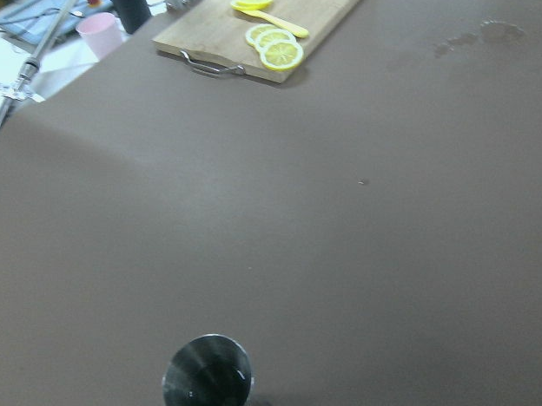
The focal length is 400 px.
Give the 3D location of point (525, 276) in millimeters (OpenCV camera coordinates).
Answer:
(211, 61, 332)

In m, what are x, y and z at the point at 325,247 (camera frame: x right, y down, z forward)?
(0.051, 0.042, 0.377)

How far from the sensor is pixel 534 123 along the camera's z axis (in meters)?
0.437

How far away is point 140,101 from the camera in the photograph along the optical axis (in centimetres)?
57.0

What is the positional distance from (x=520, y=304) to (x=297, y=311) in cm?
17.8

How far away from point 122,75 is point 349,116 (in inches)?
14.05

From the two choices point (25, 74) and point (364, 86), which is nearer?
point (364, 86)

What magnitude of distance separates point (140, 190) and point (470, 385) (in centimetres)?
36.9

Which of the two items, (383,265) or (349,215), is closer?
(383,265)

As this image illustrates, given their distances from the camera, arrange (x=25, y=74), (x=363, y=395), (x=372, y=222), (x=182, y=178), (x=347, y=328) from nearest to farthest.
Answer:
(x=363, y=395) → (x=347, y=328) → (x=372, y=222) → (x=182, y=178) → (x=25, y=74)

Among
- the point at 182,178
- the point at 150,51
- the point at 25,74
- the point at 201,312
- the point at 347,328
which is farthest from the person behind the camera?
the point at 25,74

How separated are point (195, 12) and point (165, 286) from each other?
494 mm

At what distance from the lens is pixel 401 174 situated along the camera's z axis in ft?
1.374

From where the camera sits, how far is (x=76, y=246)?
0.421m

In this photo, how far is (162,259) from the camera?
0.395 m

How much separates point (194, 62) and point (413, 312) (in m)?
0.471

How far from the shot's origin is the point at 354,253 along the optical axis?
0.369 meters

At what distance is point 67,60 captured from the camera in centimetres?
85.8

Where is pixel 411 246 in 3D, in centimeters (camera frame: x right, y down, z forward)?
(12.7, 4.0, 36.5)

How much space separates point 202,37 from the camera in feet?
2.033

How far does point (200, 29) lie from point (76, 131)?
249 millimetres

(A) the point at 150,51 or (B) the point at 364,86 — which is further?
(A) the point at 150,51

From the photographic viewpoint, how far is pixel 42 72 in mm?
826
